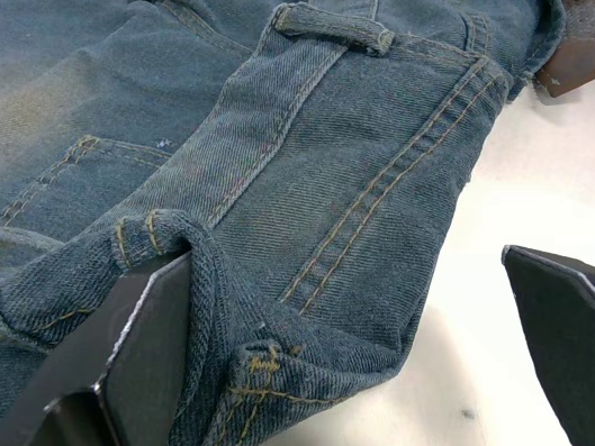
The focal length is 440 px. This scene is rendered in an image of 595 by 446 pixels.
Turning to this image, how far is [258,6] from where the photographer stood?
0.261 m

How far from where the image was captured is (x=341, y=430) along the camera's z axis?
118mm

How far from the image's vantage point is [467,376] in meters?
0.124

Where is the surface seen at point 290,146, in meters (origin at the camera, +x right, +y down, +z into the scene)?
(-0.002, -0.029, 0.171)

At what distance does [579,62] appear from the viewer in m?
0.201

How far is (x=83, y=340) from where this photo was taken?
66 millimetres

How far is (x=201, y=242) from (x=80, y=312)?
29mm

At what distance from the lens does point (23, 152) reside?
0.201 m

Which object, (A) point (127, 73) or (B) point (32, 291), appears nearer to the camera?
(B) point (32, 291)

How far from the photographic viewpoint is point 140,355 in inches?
2.66

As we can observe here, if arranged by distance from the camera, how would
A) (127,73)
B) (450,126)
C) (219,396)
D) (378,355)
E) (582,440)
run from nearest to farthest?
(582,440)
(219,396)
(378,355)
(450,126)
(127,73)

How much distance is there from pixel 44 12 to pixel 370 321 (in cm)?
27.9

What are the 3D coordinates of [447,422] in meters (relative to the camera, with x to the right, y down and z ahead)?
(0.040, 0.054, 0.117)

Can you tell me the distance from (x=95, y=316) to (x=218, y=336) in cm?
2.9

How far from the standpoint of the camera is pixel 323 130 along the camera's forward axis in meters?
0.173

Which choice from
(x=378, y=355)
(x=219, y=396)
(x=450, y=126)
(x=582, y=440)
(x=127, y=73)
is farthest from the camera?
(x=127, y=73)

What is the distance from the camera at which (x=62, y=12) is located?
278mm

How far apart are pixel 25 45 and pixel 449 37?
22.9 cm

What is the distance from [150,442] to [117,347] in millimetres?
18

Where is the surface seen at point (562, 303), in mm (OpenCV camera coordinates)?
(48, 15, 78)

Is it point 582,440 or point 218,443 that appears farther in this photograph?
point 218,443

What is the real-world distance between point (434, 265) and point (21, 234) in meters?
0.144

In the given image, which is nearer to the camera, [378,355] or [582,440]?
[582,440]
